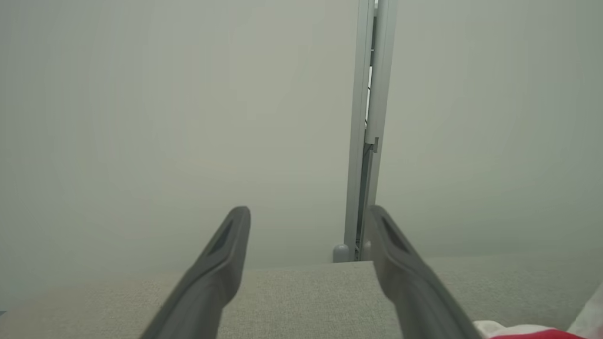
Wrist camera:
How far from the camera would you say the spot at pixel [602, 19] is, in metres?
0.585
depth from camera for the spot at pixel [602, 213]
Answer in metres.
0.714
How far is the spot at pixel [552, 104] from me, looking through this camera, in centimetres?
63.3
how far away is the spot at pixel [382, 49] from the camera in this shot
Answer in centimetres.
59.6
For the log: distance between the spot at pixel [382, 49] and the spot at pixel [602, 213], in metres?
0.753
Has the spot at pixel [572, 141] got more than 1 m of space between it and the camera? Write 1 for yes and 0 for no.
0
